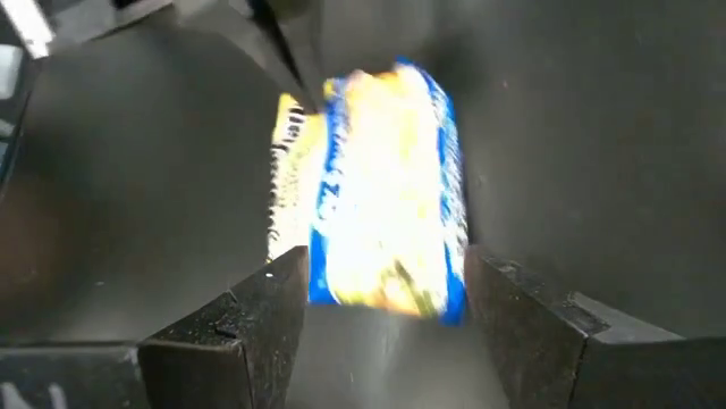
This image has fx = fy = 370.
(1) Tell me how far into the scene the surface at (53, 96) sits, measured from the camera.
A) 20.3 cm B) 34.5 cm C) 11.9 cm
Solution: B
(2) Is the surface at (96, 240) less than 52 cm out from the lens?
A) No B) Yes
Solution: B
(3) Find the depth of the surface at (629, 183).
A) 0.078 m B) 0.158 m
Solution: B
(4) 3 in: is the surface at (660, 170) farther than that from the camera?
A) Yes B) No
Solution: A
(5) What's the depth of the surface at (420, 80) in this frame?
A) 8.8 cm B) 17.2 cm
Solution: B
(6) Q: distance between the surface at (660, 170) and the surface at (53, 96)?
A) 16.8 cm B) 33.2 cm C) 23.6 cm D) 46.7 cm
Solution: D
